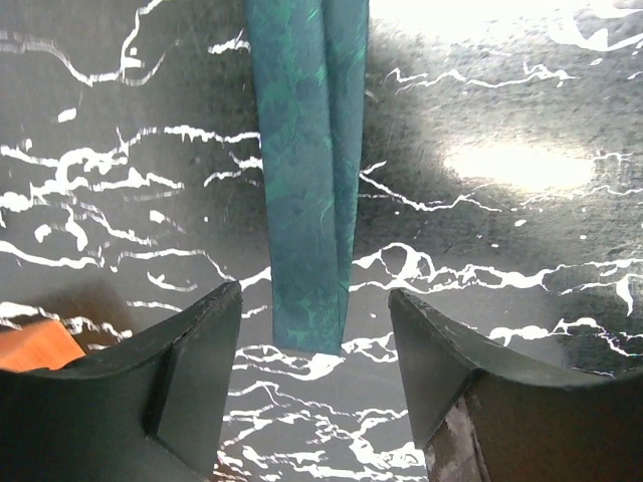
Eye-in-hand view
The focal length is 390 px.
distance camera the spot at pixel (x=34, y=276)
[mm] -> 222 millimeters
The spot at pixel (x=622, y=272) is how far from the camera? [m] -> 0.185 meters
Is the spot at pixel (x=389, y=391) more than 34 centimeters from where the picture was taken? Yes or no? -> no
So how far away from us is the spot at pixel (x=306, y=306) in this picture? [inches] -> 8.1 inches
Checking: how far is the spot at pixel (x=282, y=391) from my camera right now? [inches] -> 9.5 inches
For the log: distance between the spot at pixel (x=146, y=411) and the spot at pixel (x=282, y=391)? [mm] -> 179 millimeters
